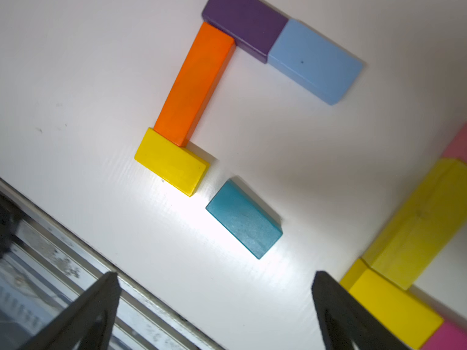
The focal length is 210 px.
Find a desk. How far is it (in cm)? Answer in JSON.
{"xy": [59, 69], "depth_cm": 20.0}
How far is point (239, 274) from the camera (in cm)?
18.7
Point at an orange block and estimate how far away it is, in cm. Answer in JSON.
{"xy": [194, 84], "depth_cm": 16.7}
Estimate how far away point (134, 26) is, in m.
0.18
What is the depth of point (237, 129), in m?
0.18
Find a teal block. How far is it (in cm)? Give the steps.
Location: (244, 219)
Opposite edges: (217, 193), (272, 245)
Span in pixels = √((272 - 217)² + (245 - 193)²) = 76 px
True span ≈ 5.9 cm
Depth = focal length · true span / span in pixels = 210 · 5.9 / 76 = 16.3 cm
